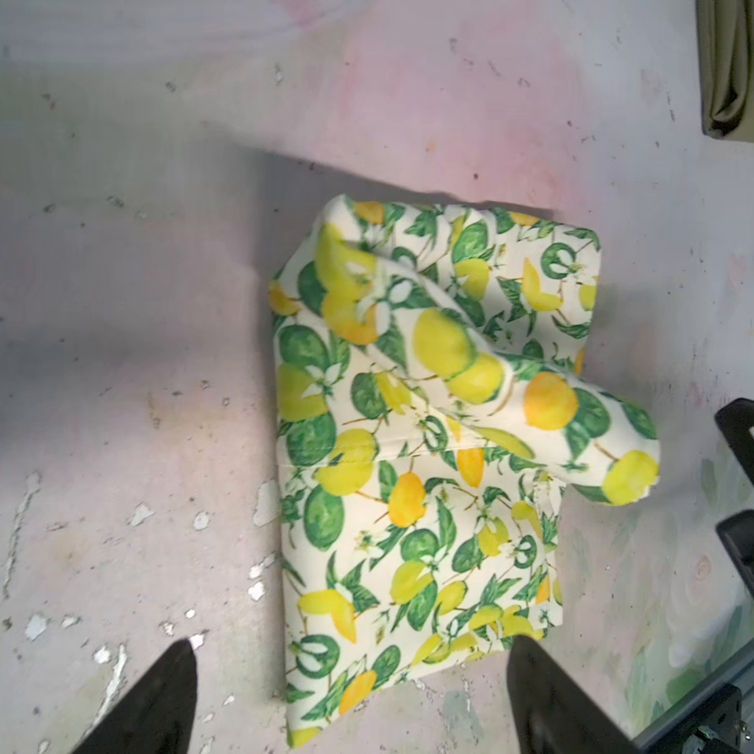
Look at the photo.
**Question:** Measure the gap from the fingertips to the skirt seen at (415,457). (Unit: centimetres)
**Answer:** 11 cm

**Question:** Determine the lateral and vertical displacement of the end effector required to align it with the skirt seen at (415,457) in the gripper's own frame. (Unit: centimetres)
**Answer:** right: 3 cm / down: 3 cm

